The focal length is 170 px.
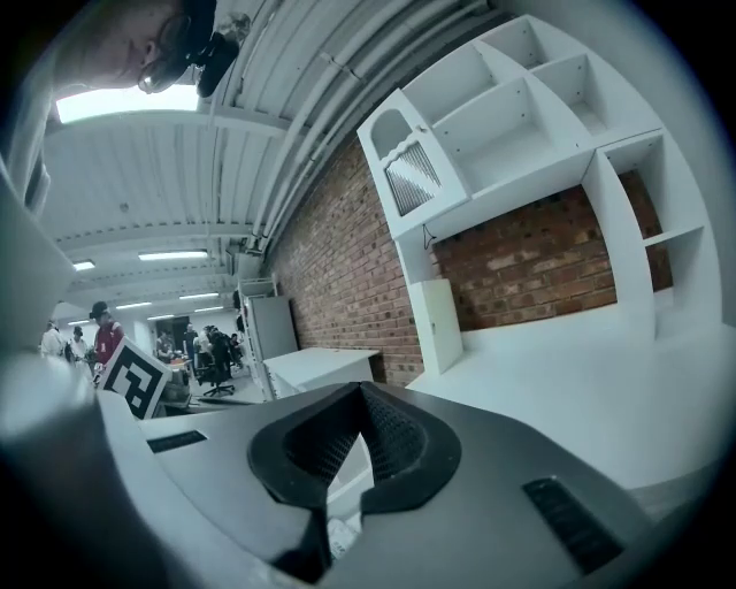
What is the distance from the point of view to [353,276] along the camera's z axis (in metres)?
1.308

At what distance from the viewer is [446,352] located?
0.566 meters

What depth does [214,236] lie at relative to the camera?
2100 mm

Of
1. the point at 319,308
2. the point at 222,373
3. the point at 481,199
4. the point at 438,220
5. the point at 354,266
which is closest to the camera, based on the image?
the point at 481,199

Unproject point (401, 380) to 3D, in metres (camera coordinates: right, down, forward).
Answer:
(0.231, 0.552, 1.059)

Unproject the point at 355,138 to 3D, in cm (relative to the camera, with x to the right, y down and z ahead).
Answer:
(-8.5, -126.5, 112.0)

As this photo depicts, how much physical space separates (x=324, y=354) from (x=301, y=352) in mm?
517

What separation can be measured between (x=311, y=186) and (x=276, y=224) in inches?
31.41

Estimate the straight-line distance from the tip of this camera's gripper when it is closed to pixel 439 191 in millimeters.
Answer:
578

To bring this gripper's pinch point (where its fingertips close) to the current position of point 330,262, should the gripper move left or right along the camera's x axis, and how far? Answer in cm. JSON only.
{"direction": "left", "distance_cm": 31.2}

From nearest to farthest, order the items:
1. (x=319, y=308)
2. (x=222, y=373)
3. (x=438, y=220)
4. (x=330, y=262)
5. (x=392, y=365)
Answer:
(x=438, y=220) → (x=392, y=365) → (x=330, y=262) → (x=319, y=308) → (x=222, y=373)

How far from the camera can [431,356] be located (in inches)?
21.29

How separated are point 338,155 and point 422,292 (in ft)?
4.929

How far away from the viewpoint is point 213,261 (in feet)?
10.041

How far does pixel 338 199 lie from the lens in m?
1.342

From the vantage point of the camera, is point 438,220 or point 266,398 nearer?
point 438,220

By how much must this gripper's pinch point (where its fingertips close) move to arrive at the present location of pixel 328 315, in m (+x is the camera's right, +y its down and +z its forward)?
(-0.359, 0.140, 1.528)

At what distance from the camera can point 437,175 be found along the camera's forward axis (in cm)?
46.5

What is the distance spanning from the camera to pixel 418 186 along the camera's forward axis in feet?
1.731

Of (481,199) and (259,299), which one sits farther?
(259,299)

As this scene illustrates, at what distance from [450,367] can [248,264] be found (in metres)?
3.911

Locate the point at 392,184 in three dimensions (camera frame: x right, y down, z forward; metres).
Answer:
(0.100, -0.427, 0.599)

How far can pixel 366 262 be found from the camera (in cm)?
119.6

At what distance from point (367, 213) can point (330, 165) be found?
0.779 metres

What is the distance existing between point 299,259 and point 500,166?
6.559ft

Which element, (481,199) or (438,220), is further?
(438,220)

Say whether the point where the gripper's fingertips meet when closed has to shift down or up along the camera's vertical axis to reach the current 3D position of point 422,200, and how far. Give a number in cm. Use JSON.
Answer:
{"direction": "up", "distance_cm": 36.9}
